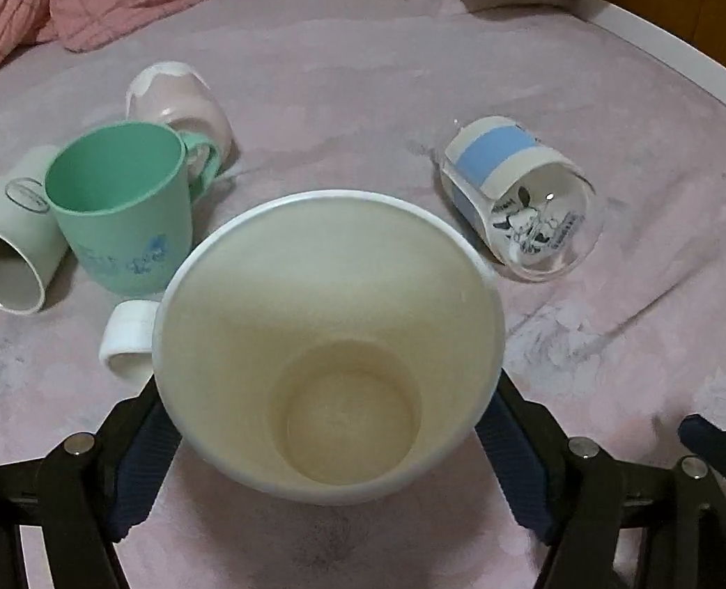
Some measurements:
How much farther off is the spot at 694,301 than the spot at 112,217? No need to be exact.

6cm more distance.

Can you tell how far the spot at 405,507 is from the camera? No need to be exact.

I'd estimate 18cm.

Kindly provide the distance between the spot at 621,80 and the spot at 1,146. No need to be exact.

About 87cm apart.

Checking: how far is the spot at 621,80 from my camera right now? No need to be exact.

Roughly 52cm from the viewpoint.

how much farther is the spot at 644,452 compared to the spot at 555,500
No need to be exact.

The spot at 644,452 sits 12cm further back.

